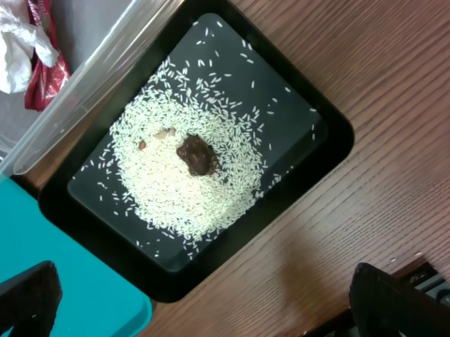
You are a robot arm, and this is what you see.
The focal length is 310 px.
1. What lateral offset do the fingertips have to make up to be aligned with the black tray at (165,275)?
left by 4.7 cm
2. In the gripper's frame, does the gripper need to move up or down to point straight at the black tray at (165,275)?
down
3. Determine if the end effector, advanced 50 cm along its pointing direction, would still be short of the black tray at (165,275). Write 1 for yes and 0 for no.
0
